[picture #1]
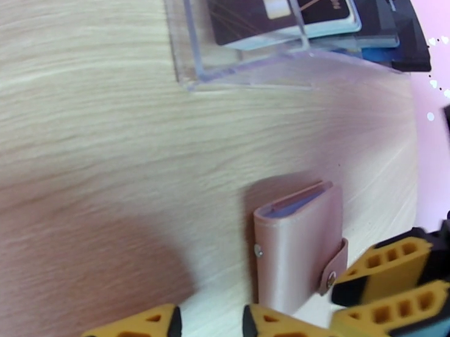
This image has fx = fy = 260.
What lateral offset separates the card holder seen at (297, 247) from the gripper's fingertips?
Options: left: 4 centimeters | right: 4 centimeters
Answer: right: 4 centimeters
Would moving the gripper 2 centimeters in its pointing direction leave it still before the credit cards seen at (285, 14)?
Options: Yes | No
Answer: Yes
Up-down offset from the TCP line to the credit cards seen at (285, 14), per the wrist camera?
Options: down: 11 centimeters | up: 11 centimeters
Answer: up: 11 centimeters
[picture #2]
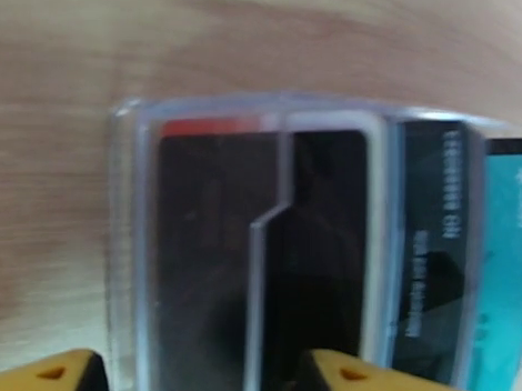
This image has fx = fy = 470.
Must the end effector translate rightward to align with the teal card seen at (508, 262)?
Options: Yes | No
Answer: Yes
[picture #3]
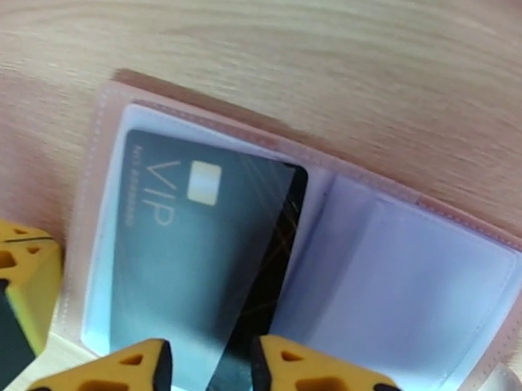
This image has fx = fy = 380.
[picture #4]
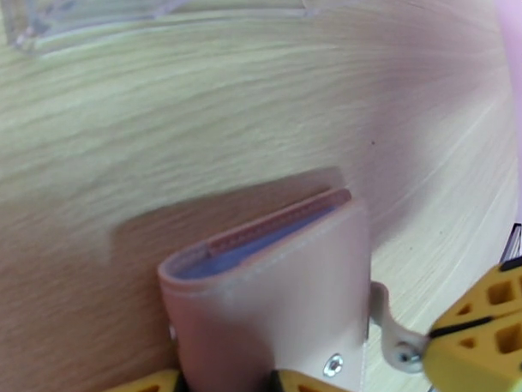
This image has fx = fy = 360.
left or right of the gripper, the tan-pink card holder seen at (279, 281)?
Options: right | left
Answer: right
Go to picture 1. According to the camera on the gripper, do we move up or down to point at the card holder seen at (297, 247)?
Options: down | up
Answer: up
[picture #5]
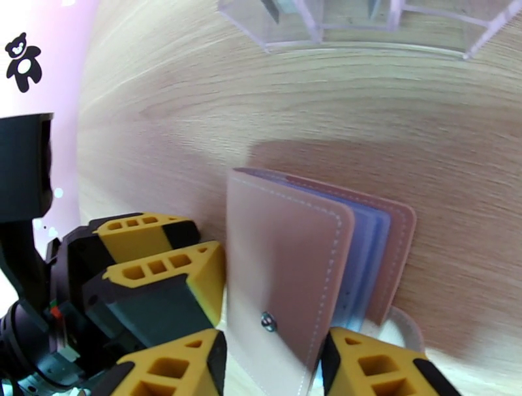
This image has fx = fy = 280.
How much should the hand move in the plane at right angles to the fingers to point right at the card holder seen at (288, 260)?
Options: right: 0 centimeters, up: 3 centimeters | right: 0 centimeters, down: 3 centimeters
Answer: right: 0 centimeters, up: 3 centimeters
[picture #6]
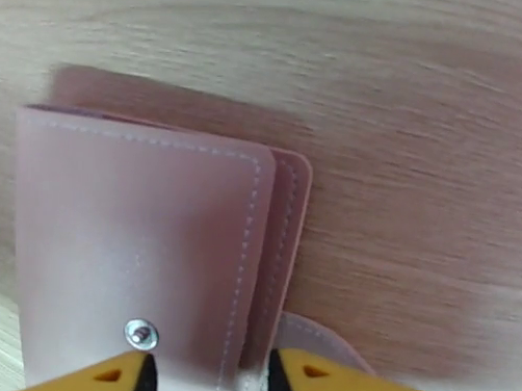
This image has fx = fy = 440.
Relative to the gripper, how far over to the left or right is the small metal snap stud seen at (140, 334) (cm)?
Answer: Left: 2 centimeters.
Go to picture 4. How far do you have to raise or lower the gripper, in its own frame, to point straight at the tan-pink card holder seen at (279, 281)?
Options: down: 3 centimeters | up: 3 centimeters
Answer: up: 3 centimeters
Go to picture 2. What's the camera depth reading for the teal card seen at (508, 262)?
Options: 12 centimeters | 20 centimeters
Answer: 12 centimeters
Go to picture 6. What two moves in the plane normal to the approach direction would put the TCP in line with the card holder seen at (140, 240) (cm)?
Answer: Left: 2 centimeters, up: 2 centimeters.
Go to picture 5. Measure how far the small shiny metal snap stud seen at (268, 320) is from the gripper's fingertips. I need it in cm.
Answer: 1 centimeter.
